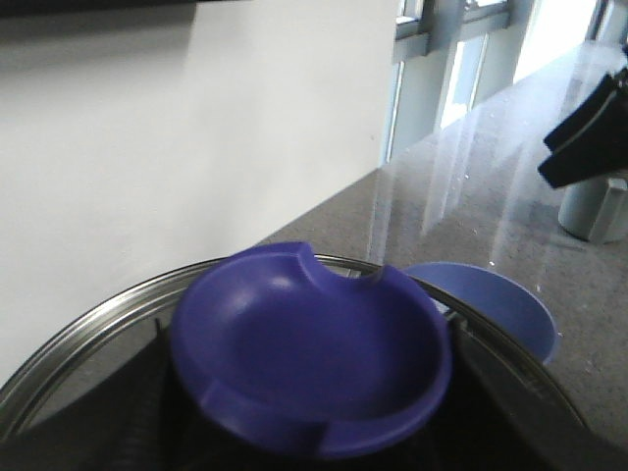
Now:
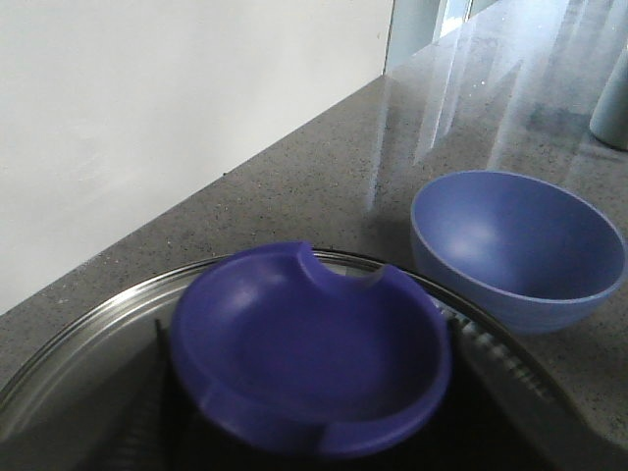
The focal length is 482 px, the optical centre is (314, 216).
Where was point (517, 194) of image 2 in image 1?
[476, 283]
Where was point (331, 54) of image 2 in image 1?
[328, 155]
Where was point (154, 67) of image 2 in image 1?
[178, 177]
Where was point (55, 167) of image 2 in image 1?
[96, 258]
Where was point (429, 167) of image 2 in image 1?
[410, 254]
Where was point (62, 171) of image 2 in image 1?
[101, 260]
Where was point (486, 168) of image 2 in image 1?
[458, 256]
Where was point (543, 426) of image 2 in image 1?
on the gripper
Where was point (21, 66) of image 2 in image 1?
[79, 184]
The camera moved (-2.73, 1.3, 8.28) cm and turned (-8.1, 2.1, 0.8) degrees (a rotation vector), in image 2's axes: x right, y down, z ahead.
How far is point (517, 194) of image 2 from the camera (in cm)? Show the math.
Match in image 1: (476, 283)
Lens distortion: small
Corrected for the turn = (476, 283) rotated by (8.1, -2.1, -0.8) degrees = (456, 212)
Shift in x = 456 - 517 = -61 px
Pixels from centre = 456 - 314 = 142 px
Depth = (focal length * move right - pixels from centre * move ahead) / shift = (482 * (-2.73) - 142 * 8.28) / (-61) = (-1315.86 - 1175.76) / (-61) = -2491.62 / (-61) = 40.8 cm
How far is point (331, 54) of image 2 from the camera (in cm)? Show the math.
Match in image 1: (328, 155)
Lens distortion: small
Corrected for the turn = (328, 155) rotated by (8.1, -2.1, -0.8) degrees = (309, 84)
Shift in y = 84 - 54 = 30 px
Pixels from centre = 84 - 216 = -132 px
Depth = (focal length * move down - pixels from centre * move ahead) / shift = (482 * 1.3 - (-132) * 8.28) / 30 = (626.6 - (-1092.96)) / 30 = 1719.56 / 30 = 57.3 cm
